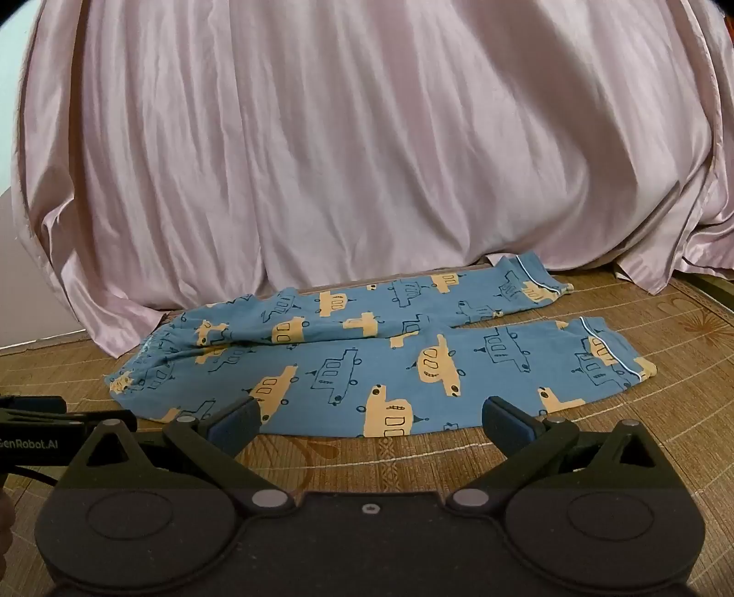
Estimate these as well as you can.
<question>What depth would a depth sensor at the camera report for the spot at (212, 274) (m)?</question>
<answer>0.571</answer>
<question>Nearer to camera: the spot at (136, 317), or the spot at (614, 127)?</question>
<answer>spot at (614, 127)</answer>
<question>Is the spot at (238, 376) farther from the camera than the spot at (297, 425), or is it the other way around?</question>
<answer>spot at (238, 376)</answer>
<question>How far away does the spot at (581, 364) sit from the point where this was shot (m)?</question>
<answer>0.290</answer>
<question>Tell me how far into the scene the spot at (441, 91) sits, measured from the camera. Give it in m.</question>
<answer>0.450</answer>
<question>Estimate the true distance between the spot at (581, 364) and the spot at (614, 127). Give it in m.</question>
<answer>0.334</answer>
<question>Checking: how far is the spot at (212, 274) from the spot at (136, 317) (m)?</question>
<answer>0.163</answer>
